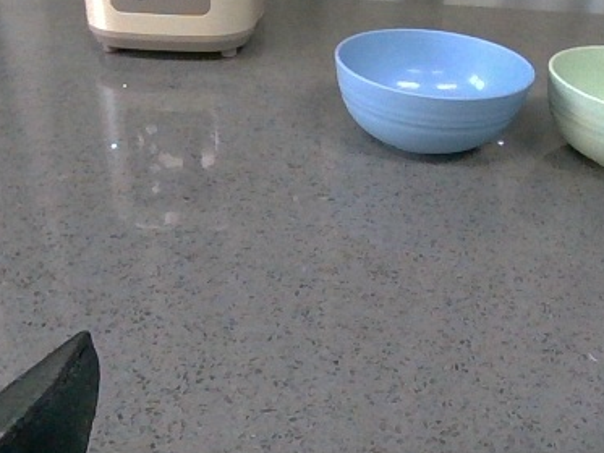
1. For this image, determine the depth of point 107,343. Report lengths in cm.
roughly 27.6 cm
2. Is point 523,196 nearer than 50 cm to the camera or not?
yes
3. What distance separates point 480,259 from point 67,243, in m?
roughly 0.217 m
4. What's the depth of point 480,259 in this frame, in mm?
roughly 339 mm
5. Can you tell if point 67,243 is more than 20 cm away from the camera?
yes
